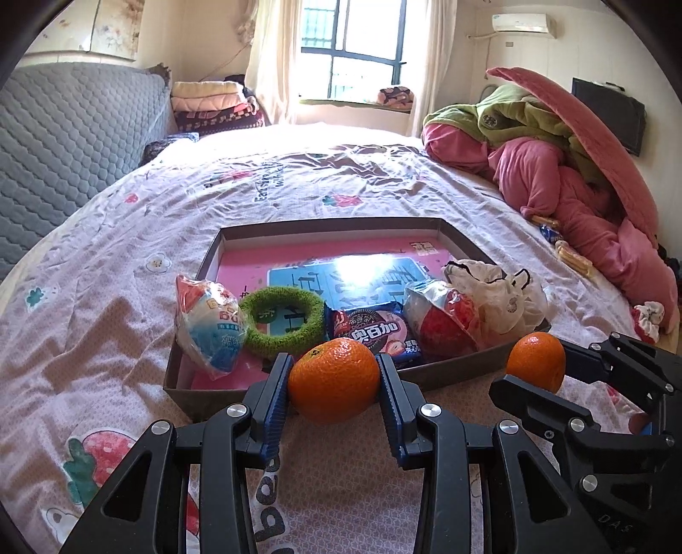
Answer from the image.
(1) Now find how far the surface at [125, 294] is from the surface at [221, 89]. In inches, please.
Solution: 70.1
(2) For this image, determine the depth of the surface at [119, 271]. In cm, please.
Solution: 24.0
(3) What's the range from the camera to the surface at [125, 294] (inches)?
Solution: 8.1
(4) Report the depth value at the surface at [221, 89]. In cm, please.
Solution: 123.3
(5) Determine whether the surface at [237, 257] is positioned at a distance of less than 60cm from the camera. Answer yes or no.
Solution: Yes
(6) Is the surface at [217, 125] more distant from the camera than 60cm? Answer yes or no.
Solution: Yes
